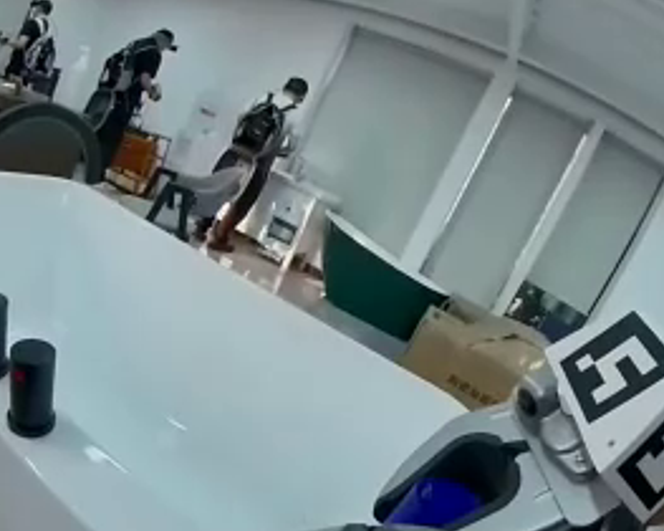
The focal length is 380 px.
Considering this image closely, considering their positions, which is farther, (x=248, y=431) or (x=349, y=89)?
(x=349, y=89)

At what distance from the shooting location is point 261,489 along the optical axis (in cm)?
91.1

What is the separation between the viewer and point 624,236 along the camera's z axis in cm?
314.6

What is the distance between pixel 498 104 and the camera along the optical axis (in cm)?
348.2

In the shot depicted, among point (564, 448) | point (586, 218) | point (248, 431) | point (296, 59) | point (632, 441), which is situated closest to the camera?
point (632, 441)

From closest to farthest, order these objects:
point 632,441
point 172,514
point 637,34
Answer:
point 632,441 < point 172,514 < point 637,34

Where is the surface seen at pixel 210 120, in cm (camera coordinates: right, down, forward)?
(-137.0, -167.7, 428.8)

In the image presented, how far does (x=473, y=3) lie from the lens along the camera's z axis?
3068 millimetres

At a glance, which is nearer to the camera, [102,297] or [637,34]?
[102,297]

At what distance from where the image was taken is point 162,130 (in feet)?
14.770

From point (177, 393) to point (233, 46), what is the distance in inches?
170.36

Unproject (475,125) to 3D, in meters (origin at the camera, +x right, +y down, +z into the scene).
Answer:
(1.364, -1.399, 3.564)

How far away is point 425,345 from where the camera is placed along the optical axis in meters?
2.186

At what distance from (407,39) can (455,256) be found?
90.48 inches

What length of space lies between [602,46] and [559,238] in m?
1.749

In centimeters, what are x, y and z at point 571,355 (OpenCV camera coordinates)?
(13.0, 4.5, 18.0)

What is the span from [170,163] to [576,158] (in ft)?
14.337

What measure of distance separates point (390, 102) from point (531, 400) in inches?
162.63

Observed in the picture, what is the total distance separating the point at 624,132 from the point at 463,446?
4.132 metres

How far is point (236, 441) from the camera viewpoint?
966 millimetres

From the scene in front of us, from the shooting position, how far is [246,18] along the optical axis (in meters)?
4.141

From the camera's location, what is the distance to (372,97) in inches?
155.68

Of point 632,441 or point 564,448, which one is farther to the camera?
point 564,448
